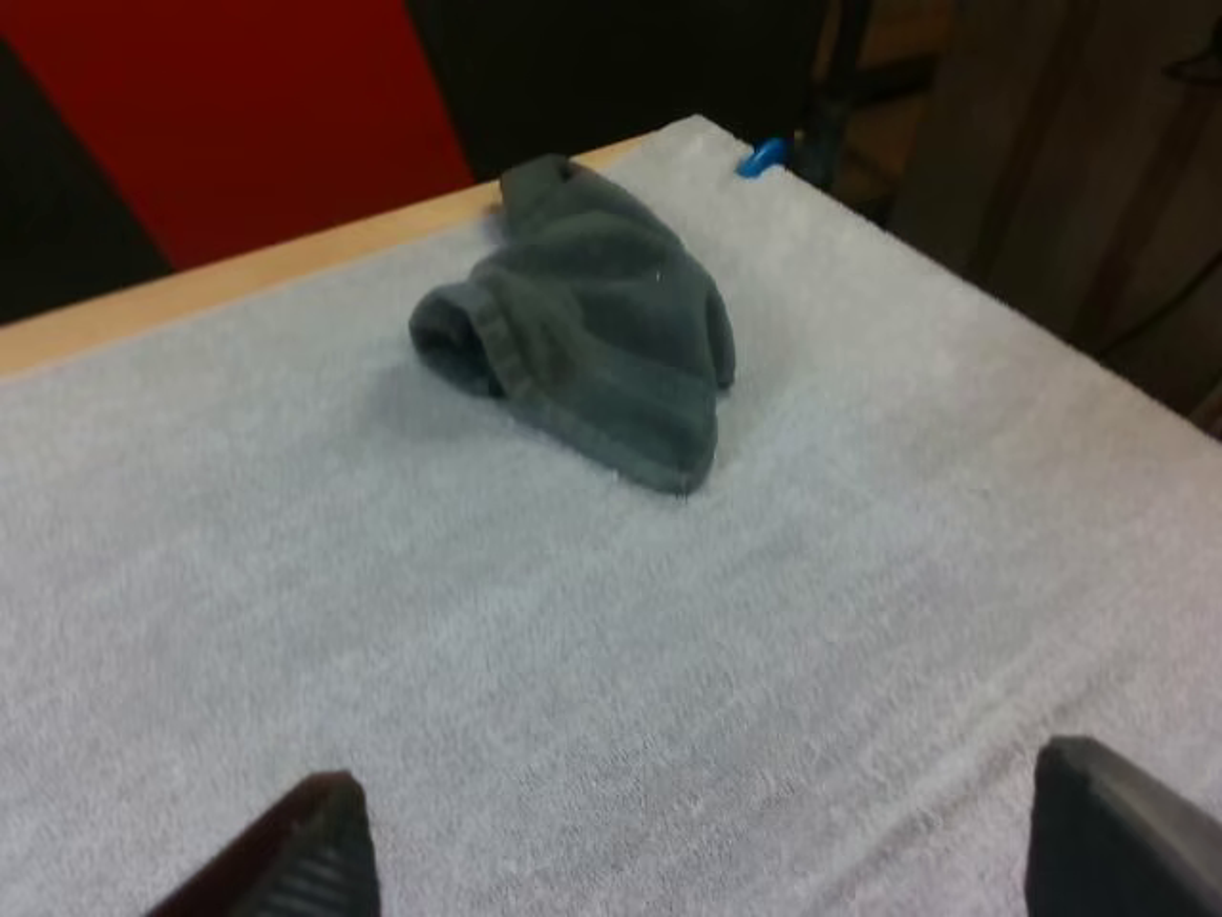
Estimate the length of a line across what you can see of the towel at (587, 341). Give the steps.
Actual size ≈ 12.4 cm
Edge pixels: (540, 431), (654, 217)
Apparent size = sqrt((654 - 540)^2 + (431 - 217)^2) = 242 px
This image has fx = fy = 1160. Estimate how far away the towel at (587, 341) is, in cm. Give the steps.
Depth = focal length * actual size / apparent size = 1160 * 12.4 / 242 = 59.4 cm
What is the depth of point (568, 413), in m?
0.56
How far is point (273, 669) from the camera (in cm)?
45.9
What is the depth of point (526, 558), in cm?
51.9
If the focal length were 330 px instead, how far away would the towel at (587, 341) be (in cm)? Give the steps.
Depth = focal length * actual size / apparent size = 330 * 12.4 / 242 = 16.9 cm
